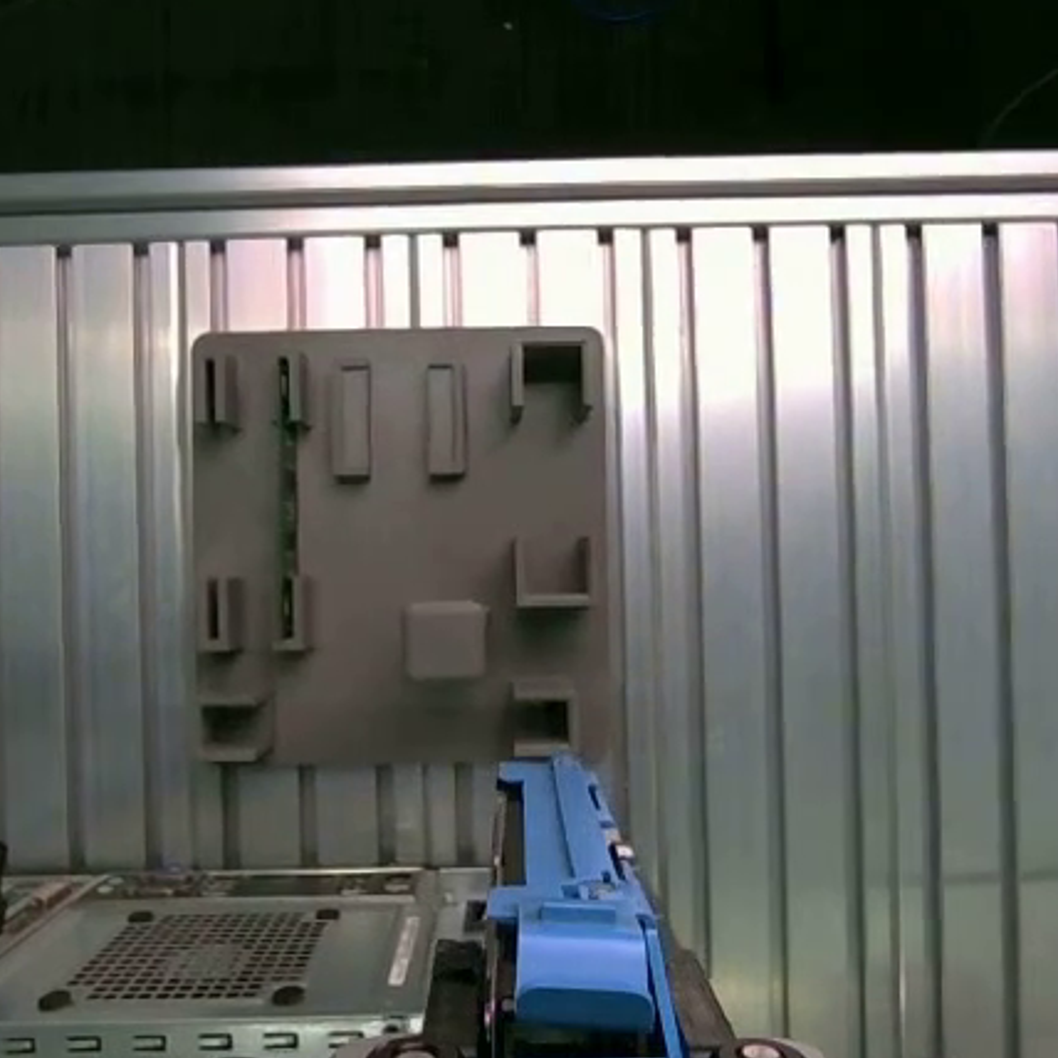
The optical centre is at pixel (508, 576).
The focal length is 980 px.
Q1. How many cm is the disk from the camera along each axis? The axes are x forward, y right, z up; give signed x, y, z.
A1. 13.2, 0.8, -4.7

